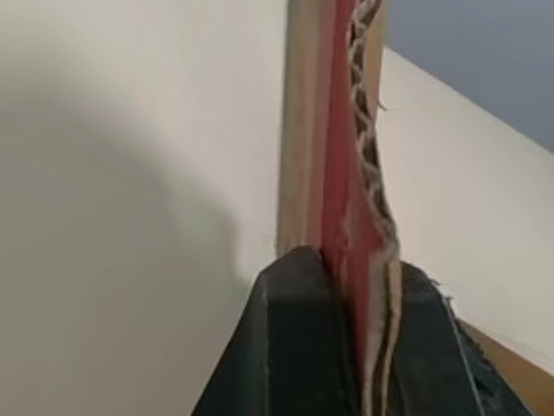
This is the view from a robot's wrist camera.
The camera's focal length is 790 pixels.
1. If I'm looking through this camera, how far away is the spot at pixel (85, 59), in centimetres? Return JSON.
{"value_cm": 41.3}
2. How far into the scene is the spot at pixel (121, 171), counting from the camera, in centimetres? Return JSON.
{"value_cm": 36.6}
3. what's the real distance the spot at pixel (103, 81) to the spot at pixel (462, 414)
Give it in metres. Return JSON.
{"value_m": 0.370}
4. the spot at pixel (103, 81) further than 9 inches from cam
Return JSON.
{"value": true}
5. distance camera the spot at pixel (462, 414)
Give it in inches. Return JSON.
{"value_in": 2.6}
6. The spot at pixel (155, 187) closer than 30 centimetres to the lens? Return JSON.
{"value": false}
